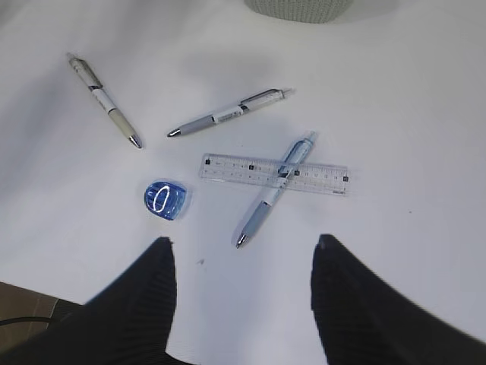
Operator: Do you know how far the fingertips are from the blue pencil sharpener in millimeters? Roughly is fine.
Robot: About 282mm.
Operator: The grey pen @ column 228, row 113, the cream pen @ column 102, row 99: which is nearer to the fingertips?
Robot: The grey pen.
Operator: From the fingertips, how far forward (along the gripper axis) is the blue pen @ column 275, row 191 in millimeters? Roughly is fine.
Robot: About 247mm.
